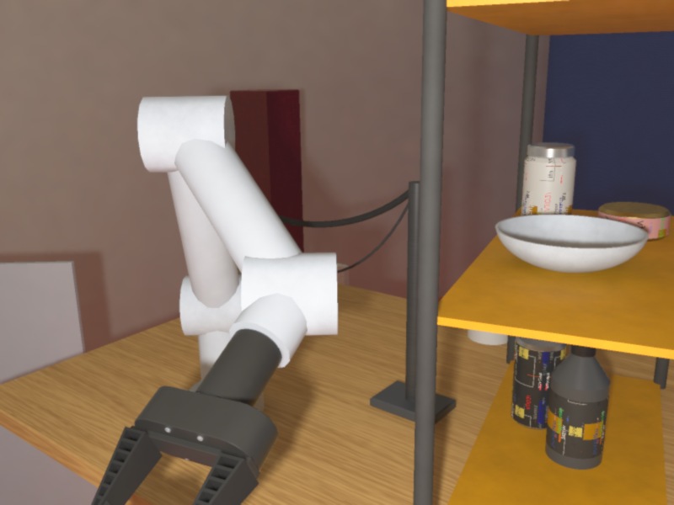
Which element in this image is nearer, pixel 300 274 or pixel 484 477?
pixel 300 274

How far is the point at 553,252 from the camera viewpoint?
646 millimetres

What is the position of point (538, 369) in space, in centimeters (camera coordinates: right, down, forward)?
(26.6, 15.5, 85.2)

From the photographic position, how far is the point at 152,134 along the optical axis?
2.263 ft

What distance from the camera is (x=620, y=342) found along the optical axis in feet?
1.675

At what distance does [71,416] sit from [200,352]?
0.727 ft

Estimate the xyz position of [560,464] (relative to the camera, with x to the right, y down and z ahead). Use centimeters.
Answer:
(27.7, 26.2, 80.0)

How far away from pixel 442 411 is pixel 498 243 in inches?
10.54

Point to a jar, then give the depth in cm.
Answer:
[548, 179], 84.4 cm

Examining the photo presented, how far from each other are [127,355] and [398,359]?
0.480 m

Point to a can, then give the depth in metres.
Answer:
[533, 380], 0.858 metres

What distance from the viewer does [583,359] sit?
77.4cm

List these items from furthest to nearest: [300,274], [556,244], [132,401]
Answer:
[132,401]
[556,244]
[300,274]

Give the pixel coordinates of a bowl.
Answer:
[570,236]

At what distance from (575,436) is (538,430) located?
10.0 cm

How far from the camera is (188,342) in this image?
1.198 m

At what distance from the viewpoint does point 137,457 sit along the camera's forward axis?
53.6cm

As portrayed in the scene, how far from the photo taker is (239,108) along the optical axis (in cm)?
244.6

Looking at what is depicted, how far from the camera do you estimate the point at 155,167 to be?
2.354ft

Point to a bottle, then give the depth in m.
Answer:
(577, 410), 0.771 m

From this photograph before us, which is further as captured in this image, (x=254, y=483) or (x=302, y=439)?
(x=302, y=439)
